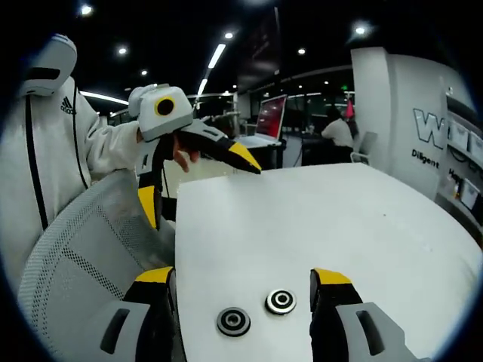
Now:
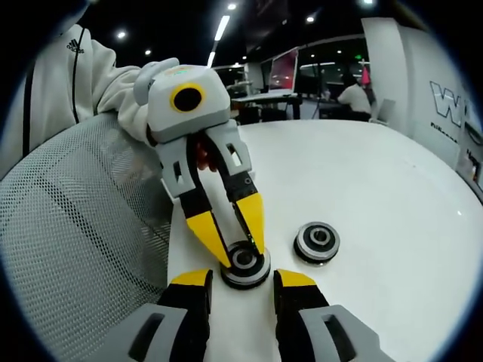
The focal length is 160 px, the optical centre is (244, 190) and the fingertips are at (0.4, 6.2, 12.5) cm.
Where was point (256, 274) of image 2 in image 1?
[241, 328]
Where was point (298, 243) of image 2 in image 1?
[267, 303]
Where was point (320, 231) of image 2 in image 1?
[282, 295]
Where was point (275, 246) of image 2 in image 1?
[253, 303]
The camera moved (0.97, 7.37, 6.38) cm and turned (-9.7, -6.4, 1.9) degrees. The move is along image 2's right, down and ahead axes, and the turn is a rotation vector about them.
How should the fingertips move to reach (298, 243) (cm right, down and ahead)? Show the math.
Match in image 1: (267, 303)
Lens distortion: too large to triangulate
Depth ≈ 13.1 cm
Right of the camera ≈ 4.8 cm
Down from the camera ≈ 4.7 cm
Offset = (right, down, depth) − fingertips = (4.8, 4.7, 13.1) − (0.4, 6.2, 12.5) = (4.4, -1.5, 0.6) cm
Between the fingers? maybe
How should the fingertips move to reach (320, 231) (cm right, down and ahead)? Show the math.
Match in image 1: (282, 295)
Lens distortion: too large to triangulate
Depth ≈ 13.2 cm
Right of the camera ≈ 7.0 cm
Down from the camera ≈ 3.8 cm
Offset = (right, down, depth) − fingertips = (7.0, 3.8, 13.2) − (0.4, 6.2, 12.5) = (6.6, -2.4, 0.7) cm
Between the fingers? no
